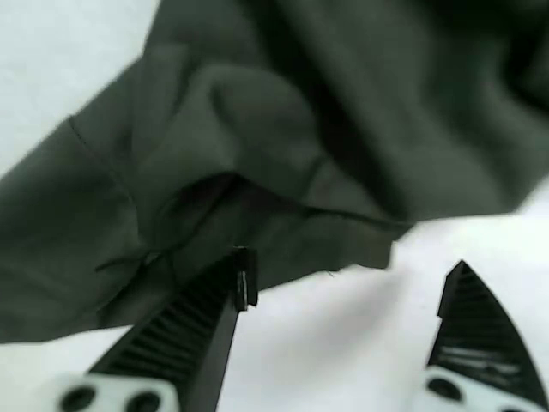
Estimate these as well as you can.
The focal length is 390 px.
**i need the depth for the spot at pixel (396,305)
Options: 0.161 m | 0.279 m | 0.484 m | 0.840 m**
0.161 m

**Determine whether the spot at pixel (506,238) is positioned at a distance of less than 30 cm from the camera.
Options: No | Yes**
Yes

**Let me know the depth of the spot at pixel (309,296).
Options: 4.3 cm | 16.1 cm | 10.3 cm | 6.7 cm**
16.1 cm

